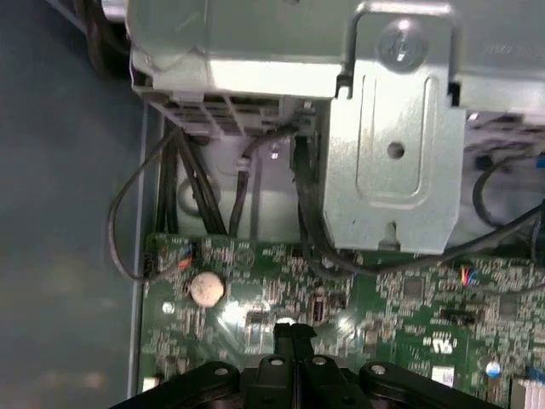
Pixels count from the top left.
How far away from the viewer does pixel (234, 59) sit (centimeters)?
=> Close to 12.1 centimeters.
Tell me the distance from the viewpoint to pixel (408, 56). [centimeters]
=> The camera is 11.9 centimeters from pixel (408, 56).
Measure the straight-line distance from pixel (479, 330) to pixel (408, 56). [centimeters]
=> Straight line: 17.0 centimeters.
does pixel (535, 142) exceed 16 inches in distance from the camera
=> No
